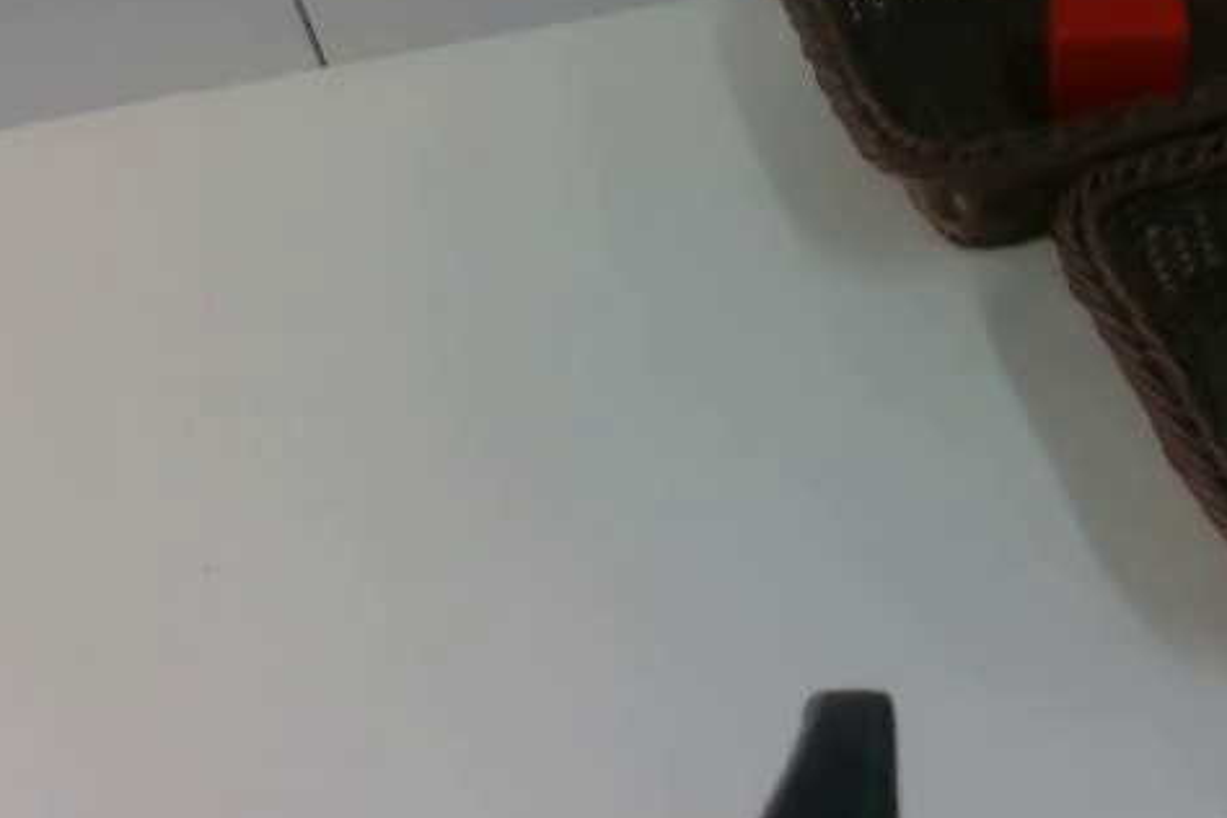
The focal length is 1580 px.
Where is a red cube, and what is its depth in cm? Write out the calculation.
Position in the image: (1116, 3)
Opposite edges: (1049, 36), (1186, 36)
Span in pixels = 1186 - 1049 = 137 px
True span ~ 5.1 cm
Depth = focal length * true span / span in pixels = 1580 * 5.1 / 137 = 58.8 cm
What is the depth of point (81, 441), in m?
0.591
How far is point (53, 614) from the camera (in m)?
0.540
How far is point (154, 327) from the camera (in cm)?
62.9
